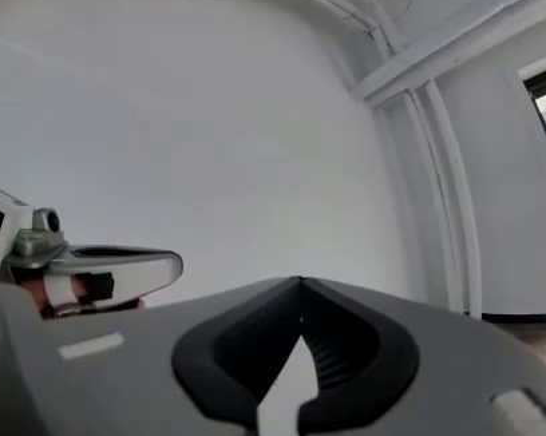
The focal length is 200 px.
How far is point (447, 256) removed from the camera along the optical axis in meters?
1.076

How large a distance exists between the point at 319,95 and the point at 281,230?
36.27 inches

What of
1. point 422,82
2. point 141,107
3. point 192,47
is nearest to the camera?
point 141,107

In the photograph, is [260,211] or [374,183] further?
[374,183]

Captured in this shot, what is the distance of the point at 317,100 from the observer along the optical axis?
1.127m

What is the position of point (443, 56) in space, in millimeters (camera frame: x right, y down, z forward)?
(1039, -968, 716)

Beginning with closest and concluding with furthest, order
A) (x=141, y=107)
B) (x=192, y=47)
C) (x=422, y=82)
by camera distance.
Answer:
(x=141, y=107)
(x=192, y=47)
(x=422, y=82)

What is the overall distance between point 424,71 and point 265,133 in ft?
3.842

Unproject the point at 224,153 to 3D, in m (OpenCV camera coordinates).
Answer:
(-0.219, -0.277, 0.847)

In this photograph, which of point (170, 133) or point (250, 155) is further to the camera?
point (250, 155)

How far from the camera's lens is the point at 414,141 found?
4.278 feet

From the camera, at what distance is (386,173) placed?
1.347 m

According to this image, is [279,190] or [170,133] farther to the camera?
[279,190]

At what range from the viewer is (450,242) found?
1.054 m

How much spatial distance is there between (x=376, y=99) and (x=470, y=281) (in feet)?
4.937

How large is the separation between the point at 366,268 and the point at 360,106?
3.990ft

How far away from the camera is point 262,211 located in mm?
898

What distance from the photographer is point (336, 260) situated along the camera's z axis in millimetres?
1043

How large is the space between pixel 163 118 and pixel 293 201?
0.691 metres

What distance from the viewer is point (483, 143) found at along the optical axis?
32.49 inches

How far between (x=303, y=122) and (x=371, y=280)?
3.409 feet

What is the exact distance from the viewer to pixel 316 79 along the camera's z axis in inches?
45.28

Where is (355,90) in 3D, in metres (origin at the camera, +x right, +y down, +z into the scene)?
(0.617, -0.973, 1.256)
